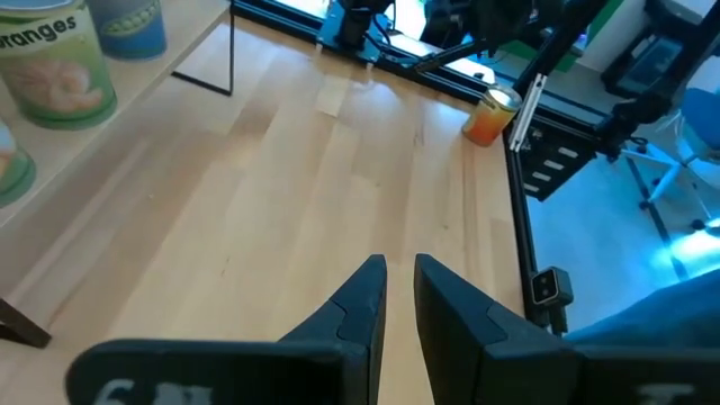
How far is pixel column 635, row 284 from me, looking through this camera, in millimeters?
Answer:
1857 millimeters
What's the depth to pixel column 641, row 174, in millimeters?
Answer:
2526 millimeters
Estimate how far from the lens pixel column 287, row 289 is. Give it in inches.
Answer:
16.6 inches
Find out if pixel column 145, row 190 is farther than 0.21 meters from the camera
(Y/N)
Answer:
Y
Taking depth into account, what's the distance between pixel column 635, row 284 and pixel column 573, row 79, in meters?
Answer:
2.165 meters
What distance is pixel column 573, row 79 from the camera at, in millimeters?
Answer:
3277 millimeters
